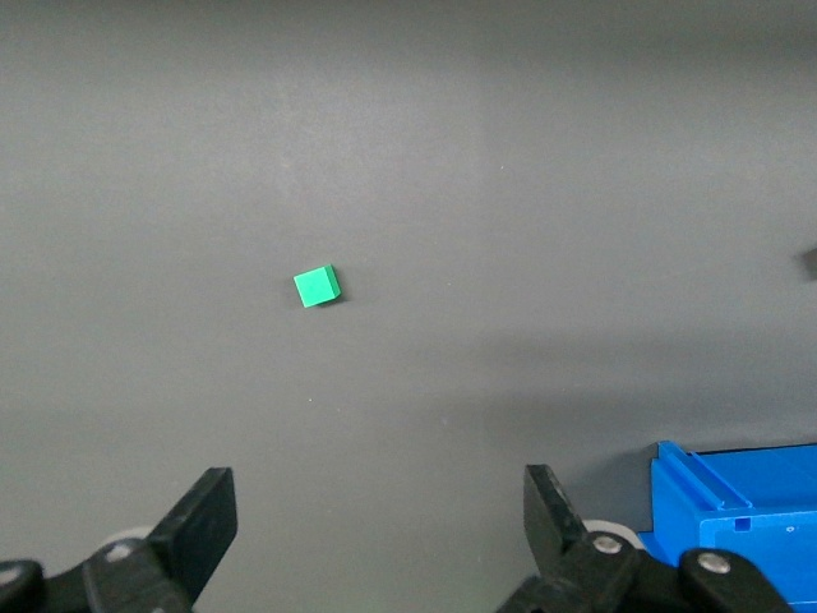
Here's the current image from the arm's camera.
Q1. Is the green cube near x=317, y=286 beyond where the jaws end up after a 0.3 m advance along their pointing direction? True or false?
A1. true

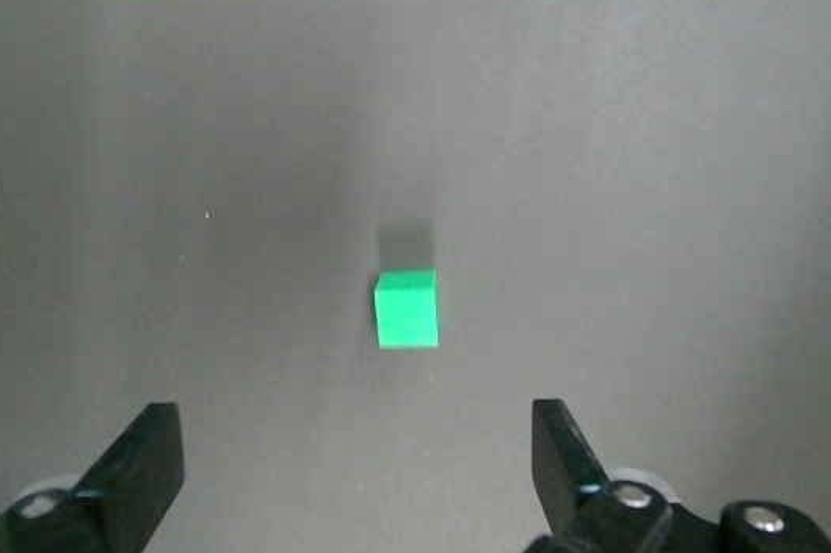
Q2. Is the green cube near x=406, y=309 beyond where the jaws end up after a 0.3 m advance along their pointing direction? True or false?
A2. false

